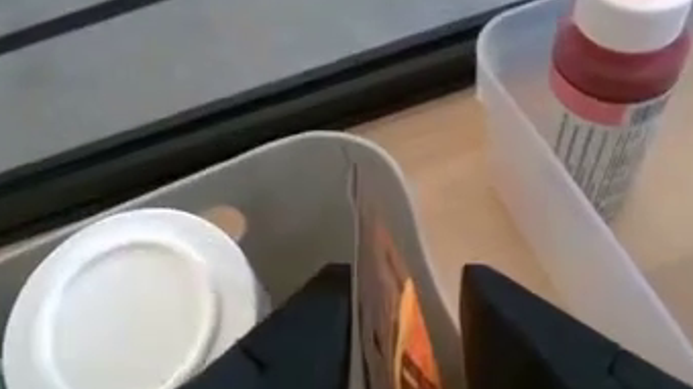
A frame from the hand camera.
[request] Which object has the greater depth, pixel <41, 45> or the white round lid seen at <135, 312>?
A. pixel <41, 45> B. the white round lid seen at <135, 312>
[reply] A
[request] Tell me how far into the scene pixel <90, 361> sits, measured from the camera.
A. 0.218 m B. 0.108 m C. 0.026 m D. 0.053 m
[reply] B
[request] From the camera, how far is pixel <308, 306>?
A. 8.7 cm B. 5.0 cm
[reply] A
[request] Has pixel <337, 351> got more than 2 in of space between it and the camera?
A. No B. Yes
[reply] B
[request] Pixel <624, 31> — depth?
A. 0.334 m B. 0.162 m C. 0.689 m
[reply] B
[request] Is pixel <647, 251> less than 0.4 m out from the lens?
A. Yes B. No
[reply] A
